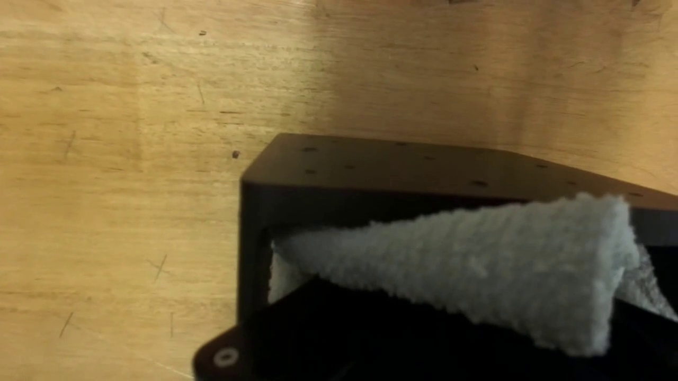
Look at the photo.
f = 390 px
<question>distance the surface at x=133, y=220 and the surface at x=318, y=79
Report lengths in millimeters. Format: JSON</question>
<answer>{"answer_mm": 136}</answer>
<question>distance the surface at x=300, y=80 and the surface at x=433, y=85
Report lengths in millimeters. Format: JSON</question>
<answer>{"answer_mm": 77}</answer>
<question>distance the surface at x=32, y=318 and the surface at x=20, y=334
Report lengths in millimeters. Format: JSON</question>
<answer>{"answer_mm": 13}</answer>
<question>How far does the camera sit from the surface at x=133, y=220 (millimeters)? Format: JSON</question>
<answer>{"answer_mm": 229}</answer>
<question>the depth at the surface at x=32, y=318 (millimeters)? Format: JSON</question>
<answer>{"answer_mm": 236}</answer>
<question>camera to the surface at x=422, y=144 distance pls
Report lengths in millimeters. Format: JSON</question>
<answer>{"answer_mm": 230}</answer>
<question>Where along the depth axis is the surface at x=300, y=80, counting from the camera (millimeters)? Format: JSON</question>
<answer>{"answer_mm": 221}</answer>
